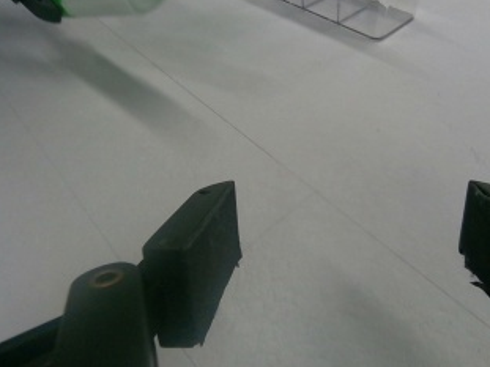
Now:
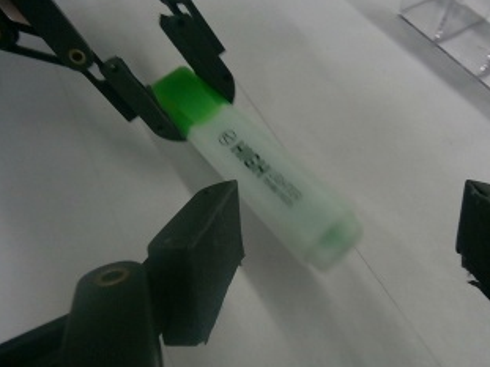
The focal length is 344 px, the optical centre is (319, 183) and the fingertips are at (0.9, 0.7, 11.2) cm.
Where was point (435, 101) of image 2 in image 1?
[306, 42]
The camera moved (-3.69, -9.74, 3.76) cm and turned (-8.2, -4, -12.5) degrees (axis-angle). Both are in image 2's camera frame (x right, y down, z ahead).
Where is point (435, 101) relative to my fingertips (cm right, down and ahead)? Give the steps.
Match in image 1: (306, 42)
Lens distortion: small
With the camera's turn undone = (306, 42) rotated by (8.2, 4, 12.5) degrees = (369, -16)
Parallax in y = -16 - 101 = -117 px
Pixels from centre = -16 - 183 = -199 px
Depth = (focal length * move down - pixels from centre * move ahead) / parallax = (344 * (-9.74) - (-199) * 3.76) / (-117) = (-3350.56 - (-748.24)) / (-117) = -2602.32 / (-117) = 22.2 cm
Right of the camera = (x - centre x) * depth / focal length = (435 - 319) * 22.2 / 344 = 7.5 cm
Down from the camera = (y - centre y) * depth / focal length = (101 - 183) * 22.2 / 344 = -5.3 cm
Offset = (right, down, depth) - fingertips = (7.5, -5.3, 22.2) - (0.9, 0.7, 11.2) = (6.6, -6.0, 11.0) cm
Between the fingers? no
